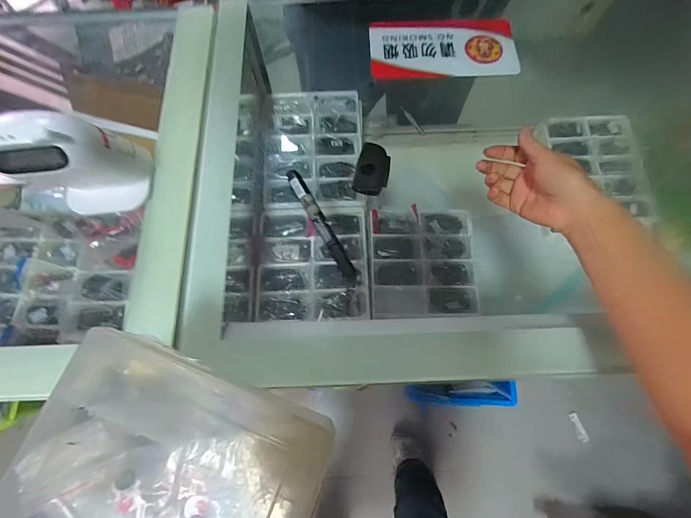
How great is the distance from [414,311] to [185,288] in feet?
1.09

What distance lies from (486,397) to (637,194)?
62.3 cm

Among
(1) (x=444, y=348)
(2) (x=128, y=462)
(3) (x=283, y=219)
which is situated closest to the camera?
(2) (x=128, y=462)

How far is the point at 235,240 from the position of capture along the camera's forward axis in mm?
548

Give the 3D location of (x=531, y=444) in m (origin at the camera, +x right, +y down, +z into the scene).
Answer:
(0.604, 0.605, 1.118)

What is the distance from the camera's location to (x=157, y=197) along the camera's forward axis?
1.330 ft

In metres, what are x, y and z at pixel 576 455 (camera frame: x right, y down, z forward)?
(0.729, 0.619, 1.083)

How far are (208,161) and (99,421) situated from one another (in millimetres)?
300

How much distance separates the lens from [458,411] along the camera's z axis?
1.14 m

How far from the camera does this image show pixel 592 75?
0.91 meters

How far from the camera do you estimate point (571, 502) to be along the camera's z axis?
1.06 metres

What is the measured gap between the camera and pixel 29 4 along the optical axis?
65.00 inches

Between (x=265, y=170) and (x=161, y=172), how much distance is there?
0.645ft

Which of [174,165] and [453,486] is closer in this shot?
[174,165]

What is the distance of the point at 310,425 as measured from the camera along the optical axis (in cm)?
20.9

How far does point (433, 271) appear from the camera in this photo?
1.830ft

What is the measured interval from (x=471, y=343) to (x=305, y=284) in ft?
0.86

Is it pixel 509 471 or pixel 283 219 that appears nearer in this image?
pixel 283 219

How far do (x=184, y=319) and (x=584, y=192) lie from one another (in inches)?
16.08

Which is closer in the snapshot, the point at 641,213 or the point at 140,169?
the point at 140,169

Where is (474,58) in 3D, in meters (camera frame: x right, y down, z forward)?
(0.172, -0.269, 0.461)

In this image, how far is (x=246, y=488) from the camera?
201 millimetres

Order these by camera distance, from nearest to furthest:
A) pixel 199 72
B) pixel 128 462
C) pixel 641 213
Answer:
pixel 128 462 → pixel 199 72 → pixel 641 213
